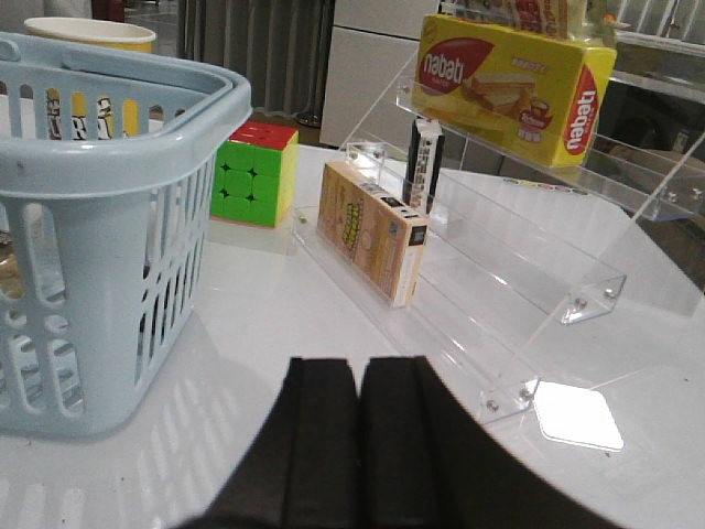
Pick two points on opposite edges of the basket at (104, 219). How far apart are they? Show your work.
Physical span ~ 25.2 cm
Opposite edges: (125, 52), (125, 420)
Span in the image = 420 - 52 = 368 px
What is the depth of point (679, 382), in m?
0.450
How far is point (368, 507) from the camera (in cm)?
7.5
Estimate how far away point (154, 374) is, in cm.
34.6
